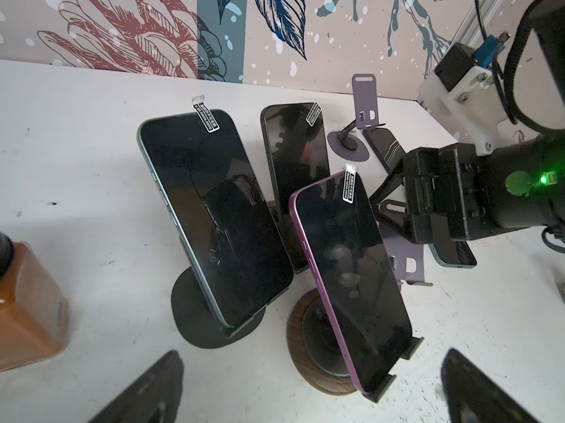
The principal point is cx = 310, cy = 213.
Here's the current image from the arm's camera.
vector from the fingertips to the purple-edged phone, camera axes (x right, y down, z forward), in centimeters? [2.0, -3.9, 9.8]
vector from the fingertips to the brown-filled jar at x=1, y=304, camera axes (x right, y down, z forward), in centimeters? [-15.7, -0.5, 4.1]
